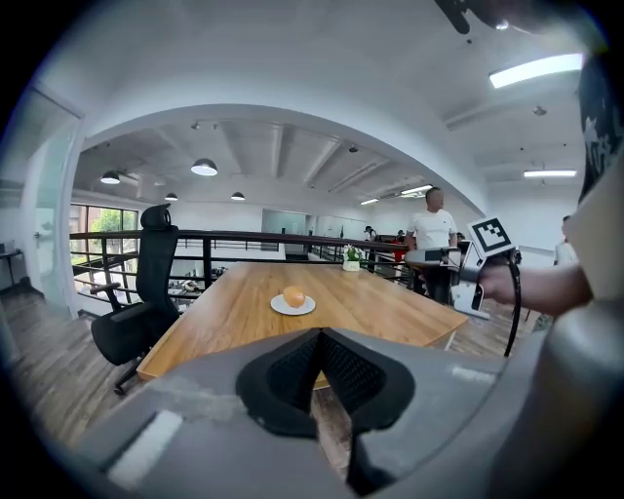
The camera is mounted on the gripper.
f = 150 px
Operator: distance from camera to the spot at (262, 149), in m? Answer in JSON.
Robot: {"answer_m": 3.922}
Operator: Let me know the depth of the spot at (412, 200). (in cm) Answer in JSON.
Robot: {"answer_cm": 493.0}
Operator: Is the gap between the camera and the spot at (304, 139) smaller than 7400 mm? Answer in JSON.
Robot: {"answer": true}
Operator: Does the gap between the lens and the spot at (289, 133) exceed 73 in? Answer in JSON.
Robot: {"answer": true}
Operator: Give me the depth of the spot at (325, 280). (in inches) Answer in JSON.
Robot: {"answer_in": 32.3}
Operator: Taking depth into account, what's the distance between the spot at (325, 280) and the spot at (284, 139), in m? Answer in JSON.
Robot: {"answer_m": 4.257}
